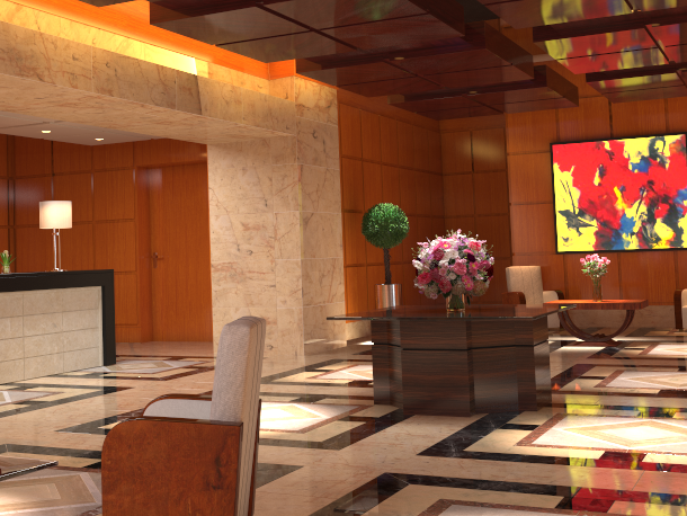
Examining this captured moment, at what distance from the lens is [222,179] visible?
42.2ft

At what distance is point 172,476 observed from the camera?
3981 millimetres

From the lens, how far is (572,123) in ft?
51.7

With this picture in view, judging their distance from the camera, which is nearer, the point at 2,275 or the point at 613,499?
the point at 613,499

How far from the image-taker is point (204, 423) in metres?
3.99

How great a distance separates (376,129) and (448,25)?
6.76 metres

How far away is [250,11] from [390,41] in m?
1.89

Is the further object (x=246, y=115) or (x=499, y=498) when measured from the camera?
(x=246, y=115)

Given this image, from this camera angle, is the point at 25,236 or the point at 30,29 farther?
the point at 25,236

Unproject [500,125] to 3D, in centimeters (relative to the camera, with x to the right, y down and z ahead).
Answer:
(287, -243, 1845)

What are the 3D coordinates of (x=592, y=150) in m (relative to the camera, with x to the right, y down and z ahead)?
(3.81, -1.66, 15.58)

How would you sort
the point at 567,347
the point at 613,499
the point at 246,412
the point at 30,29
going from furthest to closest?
the point at 567,347
the point at 30,29
the point at 613,499
the point at 246,412

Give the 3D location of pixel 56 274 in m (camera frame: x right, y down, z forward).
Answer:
(-3.20, 0.19, 10.97)

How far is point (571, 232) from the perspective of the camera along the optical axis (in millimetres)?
15736

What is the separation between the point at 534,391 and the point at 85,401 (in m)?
3.89

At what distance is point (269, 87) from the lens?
41.2 ft

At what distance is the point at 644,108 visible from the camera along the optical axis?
1533cm

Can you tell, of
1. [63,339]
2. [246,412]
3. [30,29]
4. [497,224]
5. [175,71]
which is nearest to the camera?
[246,412]

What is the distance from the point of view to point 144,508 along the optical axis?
157 inches

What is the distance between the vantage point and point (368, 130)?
15.5 m

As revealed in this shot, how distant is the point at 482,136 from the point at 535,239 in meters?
3.22

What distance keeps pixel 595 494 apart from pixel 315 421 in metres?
2.75

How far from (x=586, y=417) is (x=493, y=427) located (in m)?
0.79
